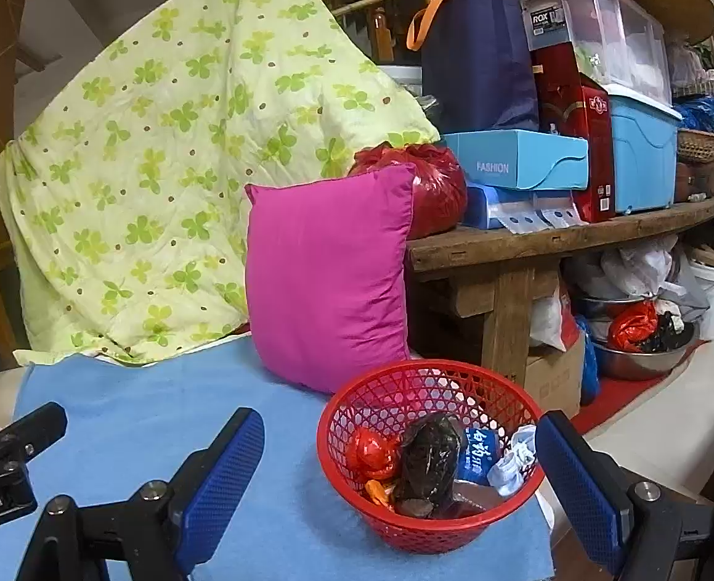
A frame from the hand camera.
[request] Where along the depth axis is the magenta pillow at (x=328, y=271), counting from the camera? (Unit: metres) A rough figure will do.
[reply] Approximately 0.56 metres
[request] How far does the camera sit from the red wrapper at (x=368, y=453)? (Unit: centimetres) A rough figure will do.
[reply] Approximately 38 centimetres
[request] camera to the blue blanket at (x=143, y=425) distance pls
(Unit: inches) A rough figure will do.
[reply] Approximately 25 inches
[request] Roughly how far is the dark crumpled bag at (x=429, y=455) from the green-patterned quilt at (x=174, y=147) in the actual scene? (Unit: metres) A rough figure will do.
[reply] Approximately 1.20 metres
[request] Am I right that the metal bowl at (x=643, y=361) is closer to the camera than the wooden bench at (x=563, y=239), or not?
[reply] No
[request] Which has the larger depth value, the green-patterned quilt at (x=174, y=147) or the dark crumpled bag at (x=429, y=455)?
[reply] The green-patterned quilt
